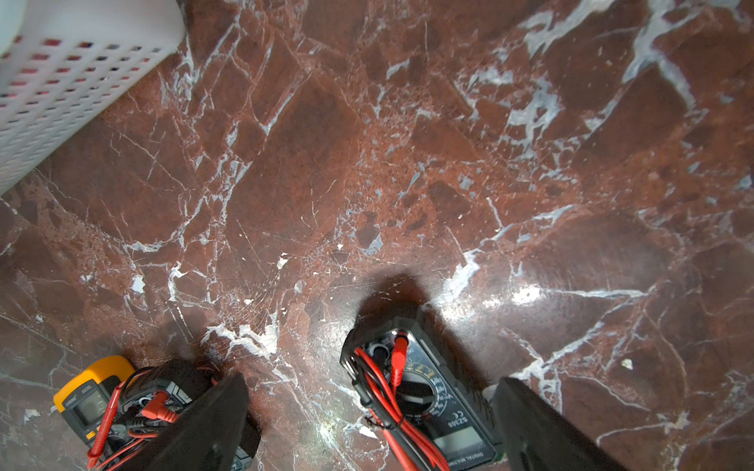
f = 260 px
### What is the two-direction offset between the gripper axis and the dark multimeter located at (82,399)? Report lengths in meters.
left: 0.289 and down: 0.167

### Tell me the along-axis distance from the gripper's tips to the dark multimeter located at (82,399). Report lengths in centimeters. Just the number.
10.4

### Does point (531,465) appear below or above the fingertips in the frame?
below

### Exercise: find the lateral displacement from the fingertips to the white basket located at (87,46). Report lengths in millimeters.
left: 136

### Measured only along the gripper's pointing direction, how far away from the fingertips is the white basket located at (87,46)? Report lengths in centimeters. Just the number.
8.8

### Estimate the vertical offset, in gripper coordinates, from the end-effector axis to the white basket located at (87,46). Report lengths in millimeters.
up: 108

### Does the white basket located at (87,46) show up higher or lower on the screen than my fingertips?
higher

